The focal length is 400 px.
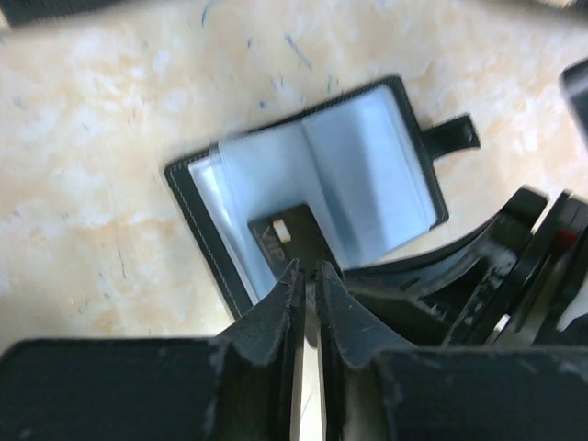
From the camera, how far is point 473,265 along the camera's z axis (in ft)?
0.408

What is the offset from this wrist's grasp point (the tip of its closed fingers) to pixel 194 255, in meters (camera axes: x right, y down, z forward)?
(-0.063, 0.001, 0.080)

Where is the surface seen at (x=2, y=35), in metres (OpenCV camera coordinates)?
(-0.142, -0.090, 0.197)

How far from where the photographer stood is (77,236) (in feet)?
0.698

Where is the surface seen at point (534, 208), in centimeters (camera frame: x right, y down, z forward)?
(8.2, -0.4, 13.1)

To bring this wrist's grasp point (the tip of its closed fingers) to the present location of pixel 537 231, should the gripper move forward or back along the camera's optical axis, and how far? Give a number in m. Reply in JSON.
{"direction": "back", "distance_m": 0.029}

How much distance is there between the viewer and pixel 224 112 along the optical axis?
8.99 inches

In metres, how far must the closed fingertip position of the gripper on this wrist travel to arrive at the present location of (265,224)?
0.079

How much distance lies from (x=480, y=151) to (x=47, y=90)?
26.9cm

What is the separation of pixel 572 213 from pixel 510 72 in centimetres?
19.2

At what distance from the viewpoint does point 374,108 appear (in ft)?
0.799

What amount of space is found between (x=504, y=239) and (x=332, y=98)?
15.7cm

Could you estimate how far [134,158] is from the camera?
0.217 meters

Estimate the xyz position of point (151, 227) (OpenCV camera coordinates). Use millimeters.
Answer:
(-79, 4, 222)

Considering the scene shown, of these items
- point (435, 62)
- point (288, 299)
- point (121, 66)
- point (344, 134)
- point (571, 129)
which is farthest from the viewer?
point (571, 129)

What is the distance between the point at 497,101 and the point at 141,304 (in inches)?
10.70

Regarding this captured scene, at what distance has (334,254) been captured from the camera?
242 mm

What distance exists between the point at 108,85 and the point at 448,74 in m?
0.212

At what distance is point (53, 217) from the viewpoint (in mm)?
209

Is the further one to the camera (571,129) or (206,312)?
(571,129)

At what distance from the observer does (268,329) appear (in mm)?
85

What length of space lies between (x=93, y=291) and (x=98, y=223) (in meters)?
0.037

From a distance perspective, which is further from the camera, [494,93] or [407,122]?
[494,93]

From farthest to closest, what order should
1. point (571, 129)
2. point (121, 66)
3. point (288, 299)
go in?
point (571, 129) → point (121, 66) → point (288, 299)

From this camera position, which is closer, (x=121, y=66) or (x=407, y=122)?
(x=121, y=66)

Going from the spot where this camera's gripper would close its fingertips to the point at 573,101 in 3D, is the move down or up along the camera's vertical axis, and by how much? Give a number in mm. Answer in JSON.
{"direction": "up", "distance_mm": 47}

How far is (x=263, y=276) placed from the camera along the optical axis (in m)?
0.230
